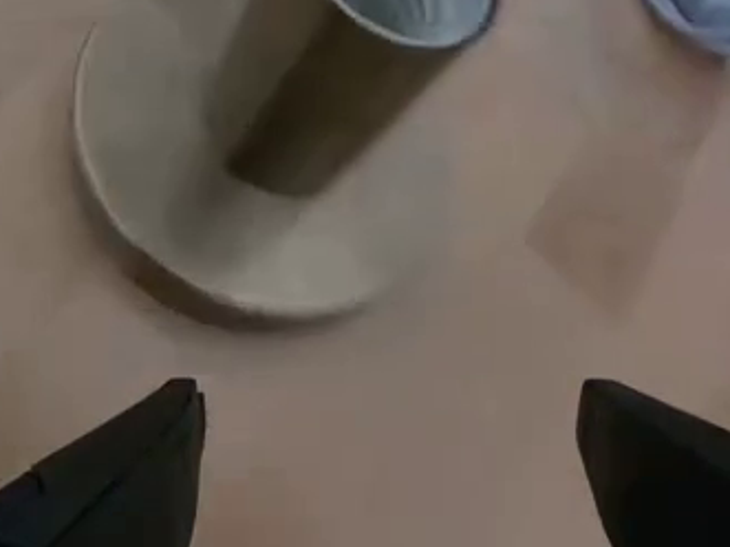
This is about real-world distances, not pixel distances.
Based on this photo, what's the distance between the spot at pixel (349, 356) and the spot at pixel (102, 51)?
9.4 cm
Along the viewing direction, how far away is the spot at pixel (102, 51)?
16.7 cm
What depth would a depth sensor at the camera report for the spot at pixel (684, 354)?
22.8 cm
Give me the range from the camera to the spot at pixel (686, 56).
28.3 cm
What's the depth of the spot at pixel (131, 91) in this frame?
16.7 cm
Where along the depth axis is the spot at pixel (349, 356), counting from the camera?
17.2 cm
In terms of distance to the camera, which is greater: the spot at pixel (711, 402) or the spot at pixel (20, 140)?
the spot at pixel (711, 402)
